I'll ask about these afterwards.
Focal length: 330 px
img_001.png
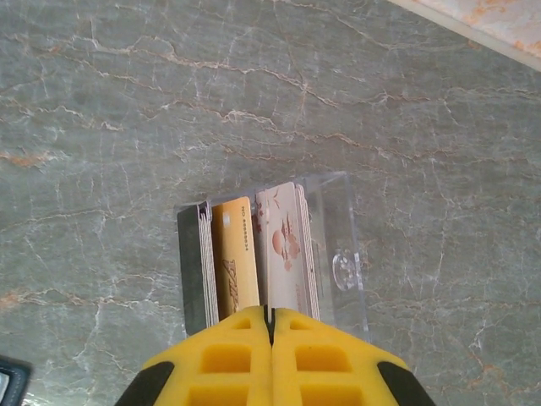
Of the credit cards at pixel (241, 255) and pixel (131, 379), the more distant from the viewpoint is pixel (131, 379).
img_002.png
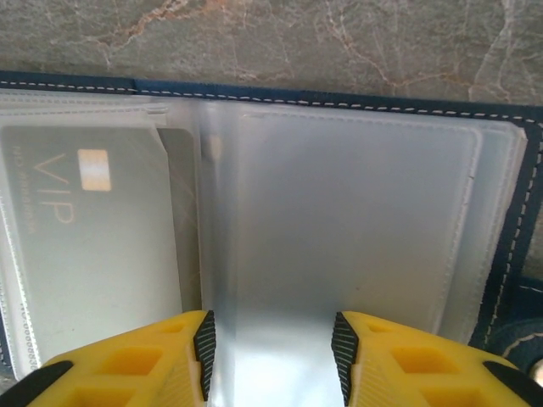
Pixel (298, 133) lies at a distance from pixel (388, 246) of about 38 mm.
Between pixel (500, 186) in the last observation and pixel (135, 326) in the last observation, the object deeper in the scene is pixel (135, 326) in the last observation.
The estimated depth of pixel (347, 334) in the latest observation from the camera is 82 mm.
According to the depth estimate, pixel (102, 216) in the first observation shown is 242 mm from the camera.
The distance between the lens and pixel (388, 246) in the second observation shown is 89 mm.
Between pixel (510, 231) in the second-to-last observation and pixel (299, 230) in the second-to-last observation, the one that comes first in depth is pixel (299, 230) in the second-to-last observation.
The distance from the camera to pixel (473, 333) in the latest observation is 92 mm.
